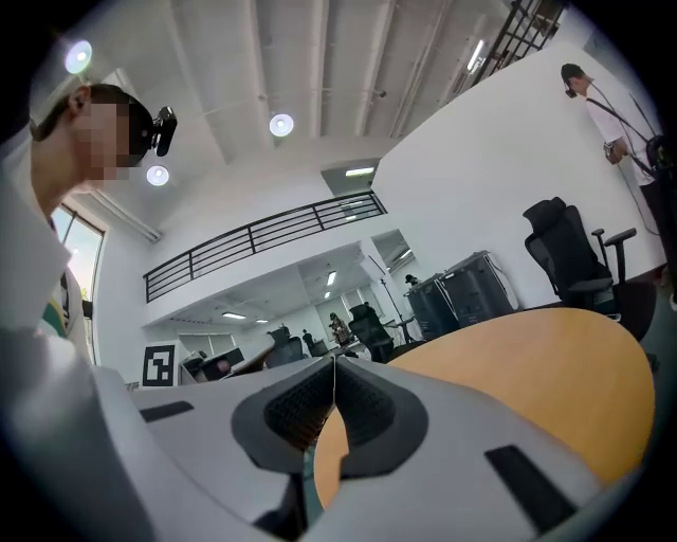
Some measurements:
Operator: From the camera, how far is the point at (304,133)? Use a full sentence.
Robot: The z-distance from the camera to the point at (304,133) is 13.4 feet.
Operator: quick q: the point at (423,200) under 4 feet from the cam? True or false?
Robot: False
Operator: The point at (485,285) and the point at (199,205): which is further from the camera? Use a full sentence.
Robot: Comparing the point at (485,285) with the point at (199,205), the object at greater depth is the point at (199,205).
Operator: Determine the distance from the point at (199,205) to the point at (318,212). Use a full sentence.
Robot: Measured point to point, the point at (199,205) and the point at (318,212) are 10.5 feet apart.
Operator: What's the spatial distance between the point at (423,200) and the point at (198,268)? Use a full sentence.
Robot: The vector from the point at (423,200) to the point at (198,268) has a length of 15.5 feet.
